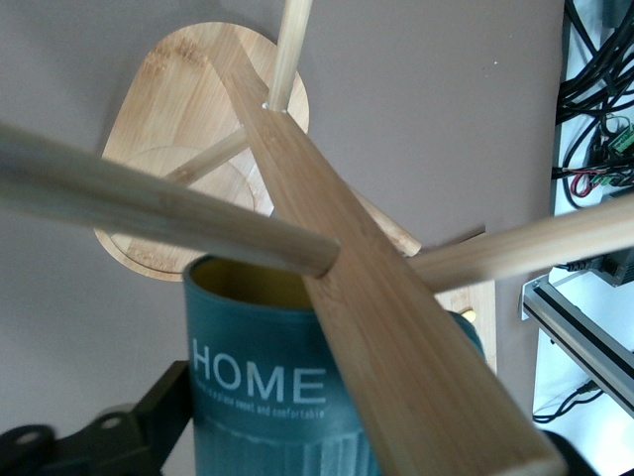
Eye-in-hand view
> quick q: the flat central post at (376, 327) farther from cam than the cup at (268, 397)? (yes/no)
No
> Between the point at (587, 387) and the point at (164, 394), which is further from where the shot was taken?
The point at (587, 387)
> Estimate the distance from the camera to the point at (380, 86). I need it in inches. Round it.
12 inches
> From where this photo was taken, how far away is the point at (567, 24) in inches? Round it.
13 inches
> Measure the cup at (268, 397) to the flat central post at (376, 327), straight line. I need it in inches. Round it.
2 inches
